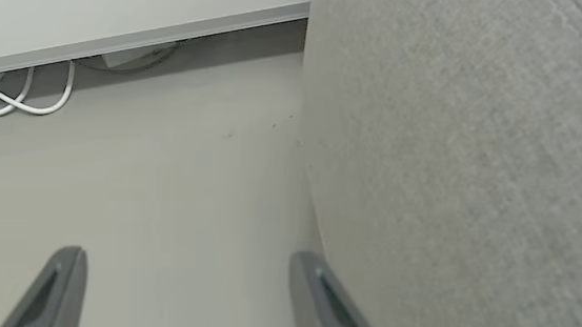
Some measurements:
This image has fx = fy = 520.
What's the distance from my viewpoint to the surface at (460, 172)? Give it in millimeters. It's 173 mm away.
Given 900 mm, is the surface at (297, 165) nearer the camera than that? yep
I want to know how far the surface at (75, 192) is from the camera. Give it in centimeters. About 55.4 cm from the camera.
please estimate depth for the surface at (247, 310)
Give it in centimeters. I'd say 45.8 cm.
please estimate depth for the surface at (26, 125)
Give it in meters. Its depth is about 0.634 m.
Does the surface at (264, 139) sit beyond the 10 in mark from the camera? yep
